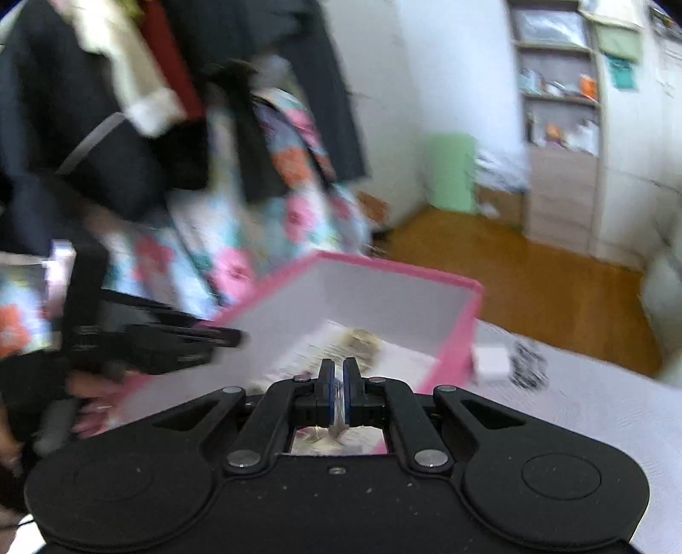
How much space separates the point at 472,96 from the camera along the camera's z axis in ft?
5.487

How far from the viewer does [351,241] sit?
1278 mm

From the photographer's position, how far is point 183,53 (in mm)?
524

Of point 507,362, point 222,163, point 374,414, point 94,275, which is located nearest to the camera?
point 374,414

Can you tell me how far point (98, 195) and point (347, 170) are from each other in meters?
0.699

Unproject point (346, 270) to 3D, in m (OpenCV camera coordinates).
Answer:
(0.012, -0.031, 0.365)

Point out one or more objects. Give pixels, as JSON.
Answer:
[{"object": "open box", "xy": [464, 333]}, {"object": "thin metal ring", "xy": [337, 398]}]

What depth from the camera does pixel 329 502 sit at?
47mm

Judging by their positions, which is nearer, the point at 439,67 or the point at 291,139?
the point at 291,139

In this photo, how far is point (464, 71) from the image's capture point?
158.3 cm

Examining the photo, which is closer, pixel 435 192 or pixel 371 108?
pixel 371 108

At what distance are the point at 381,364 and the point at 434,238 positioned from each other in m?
1.782

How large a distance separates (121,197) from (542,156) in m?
1.921

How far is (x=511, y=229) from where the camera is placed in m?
1.878

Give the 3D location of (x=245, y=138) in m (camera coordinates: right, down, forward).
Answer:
(-0.286, -0.496, 0.878)

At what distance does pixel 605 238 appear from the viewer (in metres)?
1.321

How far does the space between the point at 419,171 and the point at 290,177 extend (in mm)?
1536

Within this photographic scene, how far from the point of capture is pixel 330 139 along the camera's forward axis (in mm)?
910
